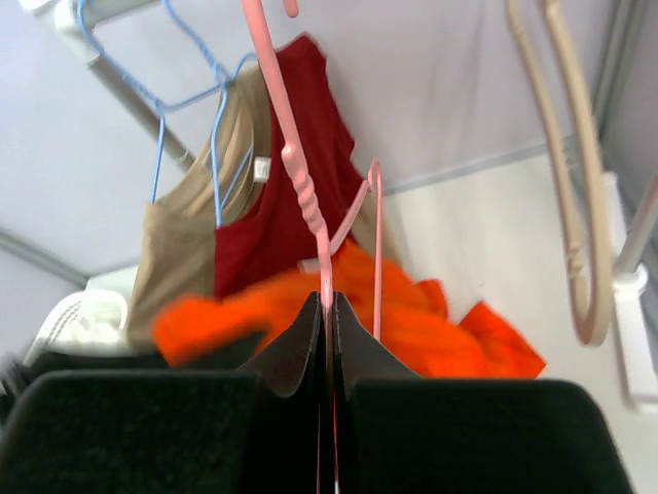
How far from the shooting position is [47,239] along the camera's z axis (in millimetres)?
884

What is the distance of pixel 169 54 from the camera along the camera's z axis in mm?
554

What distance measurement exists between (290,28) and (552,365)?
590mm

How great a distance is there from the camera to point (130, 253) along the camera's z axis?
0.949 metres

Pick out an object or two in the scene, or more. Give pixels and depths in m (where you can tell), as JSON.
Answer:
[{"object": "orange t-shirt", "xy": [411, 314]}, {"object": "thin pink hanger", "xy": [308, 196]}, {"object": "beige garment", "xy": [180, 257], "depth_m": 0.390}]

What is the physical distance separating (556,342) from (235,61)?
24.02 inches

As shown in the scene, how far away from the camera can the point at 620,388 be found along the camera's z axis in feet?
1.705

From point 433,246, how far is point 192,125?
0.459 metres

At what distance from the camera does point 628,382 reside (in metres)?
0.503

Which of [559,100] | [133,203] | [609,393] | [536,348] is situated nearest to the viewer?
[609,393]

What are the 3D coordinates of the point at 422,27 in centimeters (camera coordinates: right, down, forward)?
(12.2, -30.8, 55.2)

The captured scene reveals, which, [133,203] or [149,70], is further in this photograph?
[133,203]

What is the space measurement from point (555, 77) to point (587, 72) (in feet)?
0.164

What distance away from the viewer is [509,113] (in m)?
0.688

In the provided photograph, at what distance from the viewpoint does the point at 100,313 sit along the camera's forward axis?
2.782 feet

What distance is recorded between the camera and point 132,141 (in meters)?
0.674

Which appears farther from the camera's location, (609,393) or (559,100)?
(559,100)

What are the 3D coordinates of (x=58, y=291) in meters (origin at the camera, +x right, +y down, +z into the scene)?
(-0.671, 0.103, 0.968)
